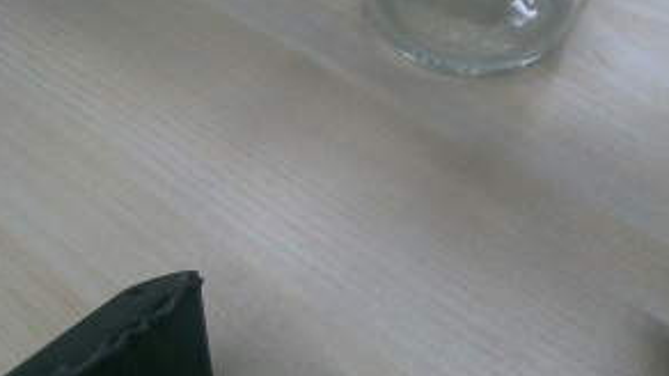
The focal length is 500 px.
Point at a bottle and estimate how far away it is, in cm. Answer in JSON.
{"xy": [473, 26], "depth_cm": 14.1}
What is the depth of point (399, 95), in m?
0.132
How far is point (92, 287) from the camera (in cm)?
10.7
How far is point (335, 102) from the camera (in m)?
0.130
